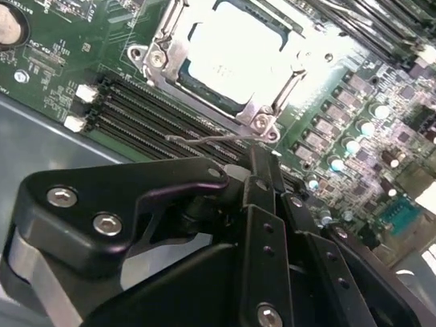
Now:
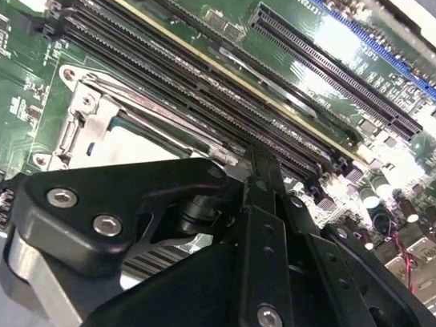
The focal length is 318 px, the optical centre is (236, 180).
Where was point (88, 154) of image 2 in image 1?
[190, 36]
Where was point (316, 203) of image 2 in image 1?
[411, 69]
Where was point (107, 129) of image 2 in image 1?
[213, 5]
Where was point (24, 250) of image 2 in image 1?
on the gripper
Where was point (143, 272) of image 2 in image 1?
hidden
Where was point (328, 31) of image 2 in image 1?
out of view
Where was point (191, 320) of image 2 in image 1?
on the gripper
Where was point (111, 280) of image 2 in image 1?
on the gripper
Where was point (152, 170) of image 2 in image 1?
on the gripper
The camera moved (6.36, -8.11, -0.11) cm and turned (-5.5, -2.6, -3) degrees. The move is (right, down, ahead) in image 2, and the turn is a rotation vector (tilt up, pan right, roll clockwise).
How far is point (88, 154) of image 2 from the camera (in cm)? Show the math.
In image 1: (190, 36)
Lens distortion: small
Without the rotation = (190, 36) rotated by (5.5, 2.6, 3) degrees = (211, -4)
Parallax in y = -4 − 154 = -158 px
Pixels from centre = -4 − 180 = -184 px
Depth = (focal length × move down − pixels from centre × move ahead) ÷ parallax = (318 × (-8.11) − (-184) × (-0.11)) ÷ (-158) = (-2578.98 − 20.24) ÷ (-158) = -2599.22 ÷ (-158) = 16.5 cm
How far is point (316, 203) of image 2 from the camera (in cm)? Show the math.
In image 1: (411, 69)
Lens distortion: small
Without the rotation = (411, 69) rotated by (5.5, 2.6, 3) degrees = (444, 40)
Parallax in y = 40 − 203 = -163 px
Pixels from centre = 40 − 180 = -140 px
Depth = (focal length × move down − pixels from centre × move ahead) ÷ parallax = (318 × (-8.11) − (-140) × (-0.11)) ÷ (-163) = (-2578.98 − 15.4) ÷ (-163) = -2594.38 ÷ (-163) = 15.9 cm
